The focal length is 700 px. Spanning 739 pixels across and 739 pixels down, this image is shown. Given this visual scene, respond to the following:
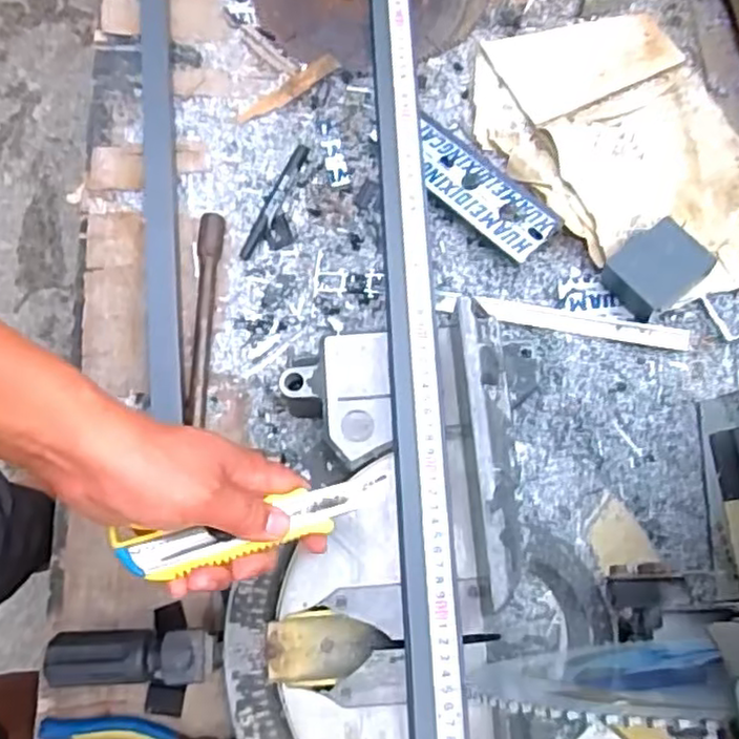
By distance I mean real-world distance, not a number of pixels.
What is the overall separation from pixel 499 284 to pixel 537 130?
17.5cm

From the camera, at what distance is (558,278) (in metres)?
0.67

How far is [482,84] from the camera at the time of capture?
75.2 centimetres

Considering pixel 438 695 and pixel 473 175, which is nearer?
pixel 438 695

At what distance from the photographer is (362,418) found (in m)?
0.55

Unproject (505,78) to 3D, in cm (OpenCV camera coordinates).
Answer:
(14.6, -31.2, 75.0)

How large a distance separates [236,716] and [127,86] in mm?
615

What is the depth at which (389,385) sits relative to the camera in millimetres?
554

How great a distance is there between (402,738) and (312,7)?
0.72m

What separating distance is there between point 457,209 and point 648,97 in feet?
0.79

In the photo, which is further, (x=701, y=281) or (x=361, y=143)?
(x=361, y=143)

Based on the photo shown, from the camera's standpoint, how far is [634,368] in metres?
0.63

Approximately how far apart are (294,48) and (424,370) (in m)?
0.44

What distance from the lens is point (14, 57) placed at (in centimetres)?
158.8

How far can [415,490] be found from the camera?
524mm

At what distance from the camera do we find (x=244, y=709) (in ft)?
1.67

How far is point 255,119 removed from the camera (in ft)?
2.41

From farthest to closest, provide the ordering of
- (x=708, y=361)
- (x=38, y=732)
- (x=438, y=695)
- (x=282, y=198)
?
1. (x=282, y=198)
2. (x=708, y=361)
3. (x=38, y=732)
4. (x=438, y=695)

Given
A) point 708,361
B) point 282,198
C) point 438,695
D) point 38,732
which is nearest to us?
point 438,695

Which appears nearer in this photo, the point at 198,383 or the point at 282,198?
the point at 198,383

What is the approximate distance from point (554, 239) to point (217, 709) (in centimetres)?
51.4

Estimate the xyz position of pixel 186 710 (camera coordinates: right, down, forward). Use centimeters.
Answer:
(-14.5, 26.9, 55.3)

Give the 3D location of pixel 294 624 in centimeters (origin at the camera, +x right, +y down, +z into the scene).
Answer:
(-5.5, 18.7, 51.5)
